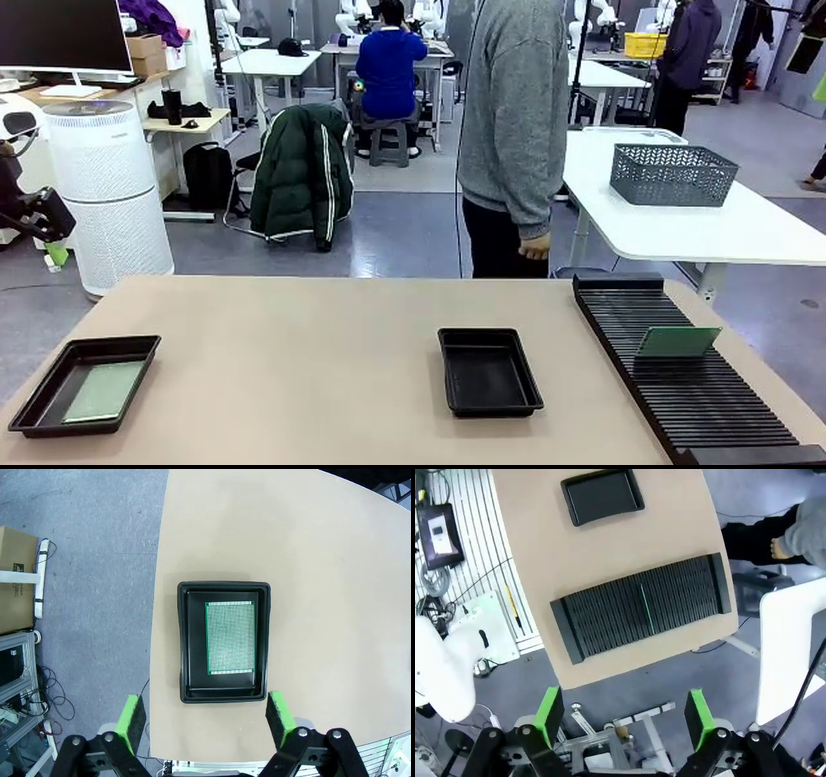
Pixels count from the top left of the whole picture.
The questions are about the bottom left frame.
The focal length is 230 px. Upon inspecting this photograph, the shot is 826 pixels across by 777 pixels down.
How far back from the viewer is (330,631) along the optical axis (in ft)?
1.253

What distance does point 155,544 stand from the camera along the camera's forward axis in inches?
46.21

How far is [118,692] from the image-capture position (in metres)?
1.285

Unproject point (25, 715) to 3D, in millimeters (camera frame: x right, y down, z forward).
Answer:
(-1154, 569, 1084)

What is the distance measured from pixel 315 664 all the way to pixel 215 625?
199 mm

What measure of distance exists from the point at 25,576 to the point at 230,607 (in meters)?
1.243

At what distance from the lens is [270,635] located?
37.8 cm

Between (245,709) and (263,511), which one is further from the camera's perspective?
(245,709)

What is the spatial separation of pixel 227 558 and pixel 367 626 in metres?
0.308

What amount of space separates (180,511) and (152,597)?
0.908 meters

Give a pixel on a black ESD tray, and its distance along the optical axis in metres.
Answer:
(191, 688), 0.380 metres

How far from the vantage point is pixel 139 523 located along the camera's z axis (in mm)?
1156

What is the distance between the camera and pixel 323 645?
385 millimetres

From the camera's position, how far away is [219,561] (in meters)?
0.358

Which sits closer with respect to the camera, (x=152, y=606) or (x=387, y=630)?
(x=387, y=630)

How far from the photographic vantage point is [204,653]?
1.227ft

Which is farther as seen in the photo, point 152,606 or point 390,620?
point 152,606

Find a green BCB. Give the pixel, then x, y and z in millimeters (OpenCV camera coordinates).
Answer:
[230,637], at (41, 18, 371)

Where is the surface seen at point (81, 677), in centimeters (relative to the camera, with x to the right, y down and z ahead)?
(-76.5, 31.7, 126.6)
